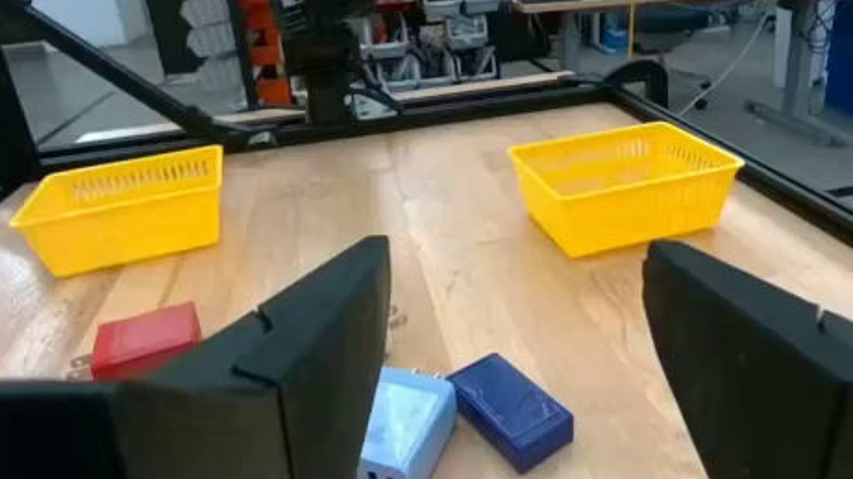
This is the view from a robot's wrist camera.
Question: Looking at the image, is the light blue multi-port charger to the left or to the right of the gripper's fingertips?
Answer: left

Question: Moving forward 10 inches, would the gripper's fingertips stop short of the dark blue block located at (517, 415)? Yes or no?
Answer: no

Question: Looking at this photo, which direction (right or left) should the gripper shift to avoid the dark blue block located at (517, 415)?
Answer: left

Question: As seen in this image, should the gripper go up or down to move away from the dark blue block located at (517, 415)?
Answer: up

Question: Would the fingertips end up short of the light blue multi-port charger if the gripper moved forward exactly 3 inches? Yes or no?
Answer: yes

